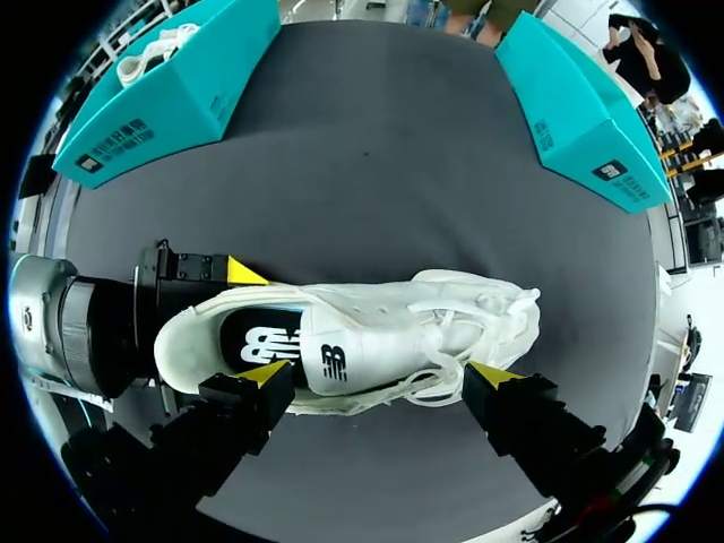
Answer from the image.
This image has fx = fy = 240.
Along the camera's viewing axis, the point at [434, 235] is 223 millimeters out.
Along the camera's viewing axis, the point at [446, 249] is 223 millimeters out.
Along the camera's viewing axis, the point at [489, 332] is 159 millimeters out.
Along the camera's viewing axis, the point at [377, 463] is 202 millimeters out.
